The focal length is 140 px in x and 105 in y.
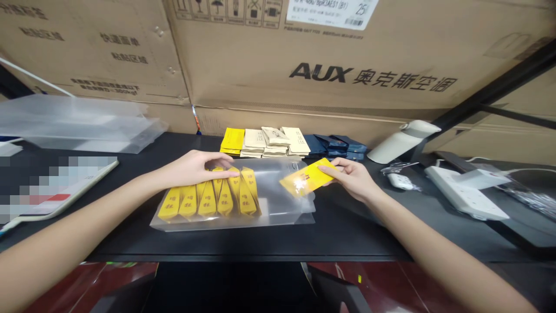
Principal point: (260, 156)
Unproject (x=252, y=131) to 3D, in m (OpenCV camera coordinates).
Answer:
(-0.023, -0.101, 0.414)

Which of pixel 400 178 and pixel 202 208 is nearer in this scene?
pixel 202 208

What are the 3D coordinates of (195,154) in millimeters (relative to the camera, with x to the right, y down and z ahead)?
(-109, -7, 233)

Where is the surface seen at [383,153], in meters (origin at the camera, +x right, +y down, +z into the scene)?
(0.375, -0.016, 0.416)

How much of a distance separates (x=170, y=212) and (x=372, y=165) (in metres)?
0.576

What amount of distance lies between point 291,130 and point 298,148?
0.089 metres

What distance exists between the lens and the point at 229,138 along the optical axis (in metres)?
0.391

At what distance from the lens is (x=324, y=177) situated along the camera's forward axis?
280mm

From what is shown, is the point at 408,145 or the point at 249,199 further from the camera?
the point at 408,145

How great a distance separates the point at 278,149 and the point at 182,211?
251 millimetres

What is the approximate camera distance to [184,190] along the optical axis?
0.739 ft

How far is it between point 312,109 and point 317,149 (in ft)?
0.479

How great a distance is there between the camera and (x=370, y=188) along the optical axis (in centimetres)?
24.4

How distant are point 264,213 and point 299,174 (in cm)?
12.0

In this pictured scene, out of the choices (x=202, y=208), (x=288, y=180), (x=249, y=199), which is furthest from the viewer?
(x=288, y=180)

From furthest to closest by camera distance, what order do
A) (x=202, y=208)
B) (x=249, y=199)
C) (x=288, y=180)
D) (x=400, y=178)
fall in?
(x=400, y=178), (x=288, y=180), (x=249, y=199), (x=202, y=208)

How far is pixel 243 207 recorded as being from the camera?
0.689ft

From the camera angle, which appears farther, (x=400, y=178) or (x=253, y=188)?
(x=400, y=178)

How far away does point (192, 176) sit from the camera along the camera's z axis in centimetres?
22.6

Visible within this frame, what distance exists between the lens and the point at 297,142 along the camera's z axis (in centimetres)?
37.3

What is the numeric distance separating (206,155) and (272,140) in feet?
0.529

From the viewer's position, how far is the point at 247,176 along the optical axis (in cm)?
26.0

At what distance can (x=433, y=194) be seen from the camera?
1.209ft
